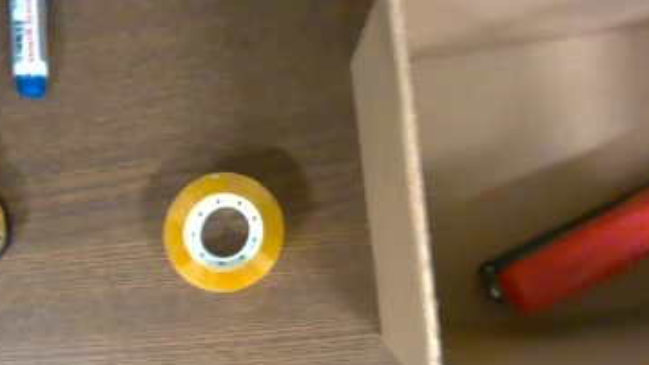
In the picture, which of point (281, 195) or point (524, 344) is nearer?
point (524, 344)

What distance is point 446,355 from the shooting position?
9.35 inches

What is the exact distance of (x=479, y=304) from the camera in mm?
289

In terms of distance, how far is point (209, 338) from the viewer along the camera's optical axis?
28.2 cm

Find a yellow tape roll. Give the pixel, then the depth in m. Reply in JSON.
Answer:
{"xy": [223, 229], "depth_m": 0.285}

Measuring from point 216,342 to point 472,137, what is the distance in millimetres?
158

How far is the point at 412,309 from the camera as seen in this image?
0.676 ft

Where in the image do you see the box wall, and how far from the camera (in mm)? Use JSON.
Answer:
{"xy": [397, 184], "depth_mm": 210}

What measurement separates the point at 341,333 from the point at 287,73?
0.422ft

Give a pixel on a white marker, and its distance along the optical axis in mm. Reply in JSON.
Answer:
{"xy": [26, 2], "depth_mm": 274}

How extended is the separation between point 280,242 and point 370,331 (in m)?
0.064

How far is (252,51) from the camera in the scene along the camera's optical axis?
0.961 feet

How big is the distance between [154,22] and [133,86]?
0.033 metres

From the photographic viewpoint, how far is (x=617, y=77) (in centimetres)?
30.0

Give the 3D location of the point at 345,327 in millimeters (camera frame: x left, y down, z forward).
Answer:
(-10, 71, 286)

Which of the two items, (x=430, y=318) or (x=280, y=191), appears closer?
(x=430, y=318)

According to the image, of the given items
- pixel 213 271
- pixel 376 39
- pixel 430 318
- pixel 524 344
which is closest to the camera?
pixel 430 318

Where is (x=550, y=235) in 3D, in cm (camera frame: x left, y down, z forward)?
(-10.3, 2.5, 29.0)

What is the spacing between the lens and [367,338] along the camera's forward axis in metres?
0.286

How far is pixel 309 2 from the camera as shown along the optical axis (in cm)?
29.6
